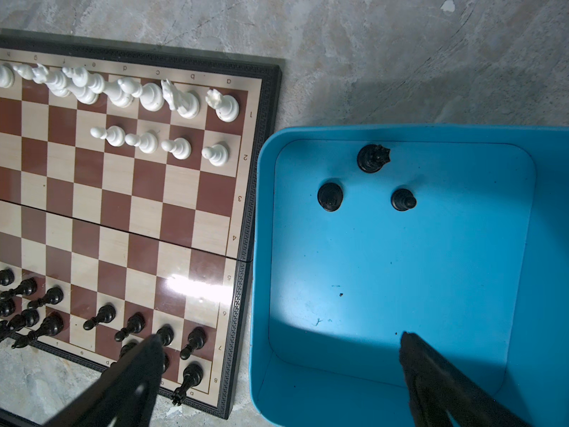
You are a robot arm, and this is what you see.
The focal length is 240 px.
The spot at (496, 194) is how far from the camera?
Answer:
Close to 6.8 in.
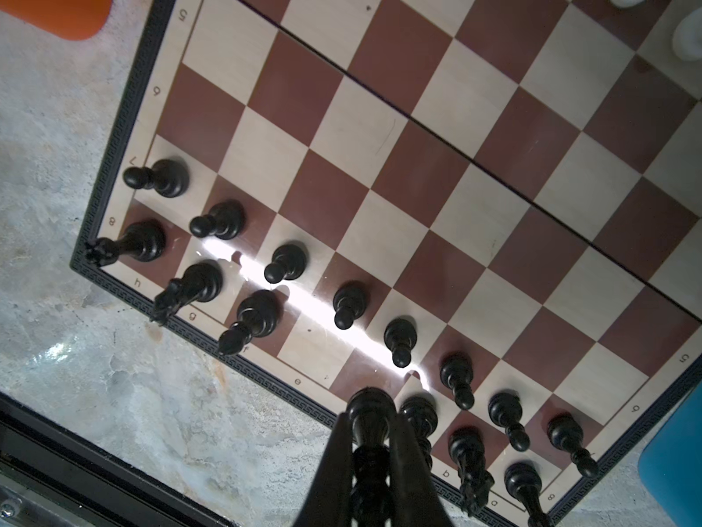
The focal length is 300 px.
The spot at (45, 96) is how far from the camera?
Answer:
Close to 6.2 in.
